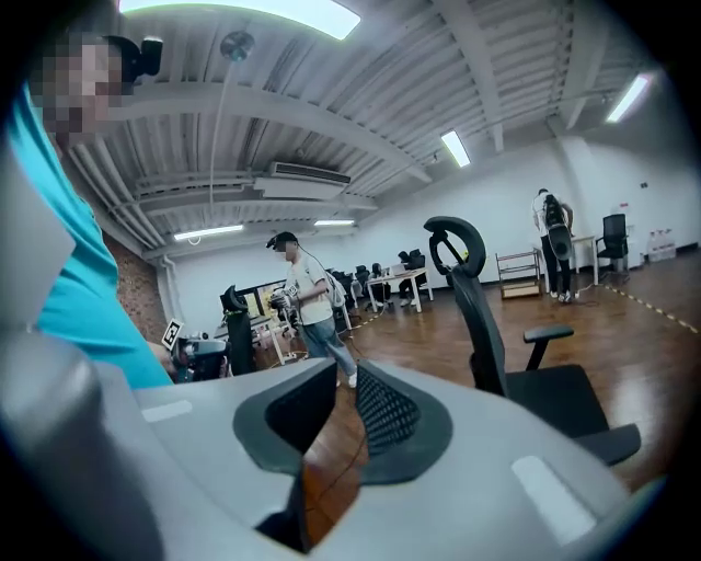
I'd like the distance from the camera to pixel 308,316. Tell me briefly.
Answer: About 1.44 m.
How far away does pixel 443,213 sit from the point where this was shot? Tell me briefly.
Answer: Approximately 3.44 m.
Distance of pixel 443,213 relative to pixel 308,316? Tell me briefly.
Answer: Somewhere around 3.72 m.
